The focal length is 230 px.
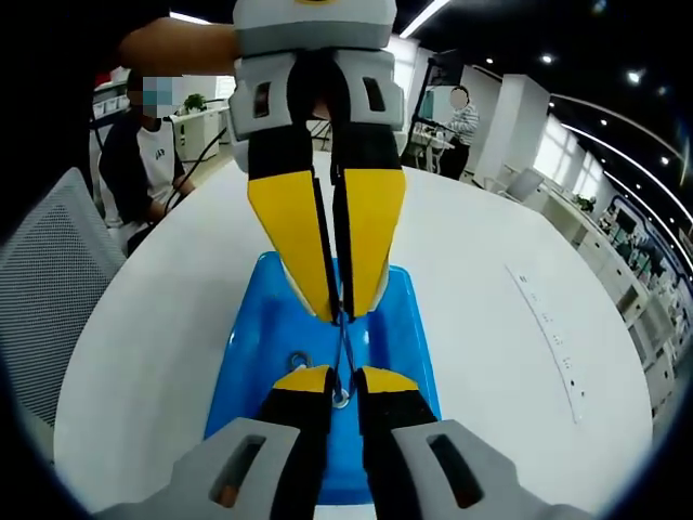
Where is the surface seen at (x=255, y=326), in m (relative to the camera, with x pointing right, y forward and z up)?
(-0.069, 0.154, -0.045)

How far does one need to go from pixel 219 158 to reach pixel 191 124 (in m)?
0.715

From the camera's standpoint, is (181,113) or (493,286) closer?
(493,286)

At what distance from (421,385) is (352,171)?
0.123m

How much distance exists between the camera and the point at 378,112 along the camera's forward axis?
0.250 feet

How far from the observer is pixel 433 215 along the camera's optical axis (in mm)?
415

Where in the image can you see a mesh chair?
(54,294)

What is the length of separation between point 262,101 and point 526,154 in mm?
4648

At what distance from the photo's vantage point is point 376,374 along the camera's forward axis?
0.098 metres

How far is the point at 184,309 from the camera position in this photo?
174 mm

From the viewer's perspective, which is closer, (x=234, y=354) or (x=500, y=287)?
(x=234, y=354)

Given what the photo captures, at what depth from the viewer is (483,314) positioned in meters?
0.237

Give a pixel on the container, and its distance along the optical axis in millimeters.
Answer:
(250, 359), 142 millimeters

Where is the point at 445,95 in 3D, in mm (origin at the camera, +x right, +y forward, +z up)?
(758, 1303, 1316)

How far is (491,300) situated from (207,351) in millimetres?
322

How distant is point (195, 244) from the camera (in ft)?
0.796

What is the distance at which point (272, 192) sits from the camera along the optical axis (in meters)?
0.065

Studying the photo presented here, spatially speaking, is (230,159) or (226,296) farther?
(230,159)

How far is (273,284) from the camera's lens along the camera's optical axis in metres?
0.184
